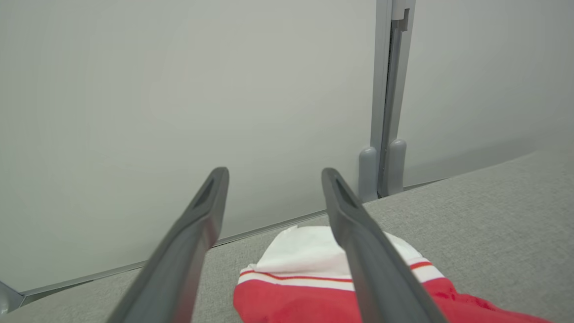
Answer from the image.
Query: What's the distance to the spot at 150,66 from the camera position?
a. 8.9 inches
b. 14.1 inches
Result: b
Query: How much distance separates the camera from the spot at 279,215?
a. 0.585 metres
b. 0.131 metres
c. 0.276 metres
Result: a
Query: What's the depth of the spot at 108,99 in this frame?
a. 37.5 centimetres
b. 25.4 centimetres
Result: a
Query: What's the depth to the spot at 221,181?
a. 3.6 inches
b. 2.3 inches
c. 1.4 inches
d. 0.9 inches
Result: a
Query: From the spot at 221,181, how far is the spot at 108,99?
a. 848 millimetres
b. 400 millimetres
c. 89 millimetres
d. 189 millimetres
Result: b
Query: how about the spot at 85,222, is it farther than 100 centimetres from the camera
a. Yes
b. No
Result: b
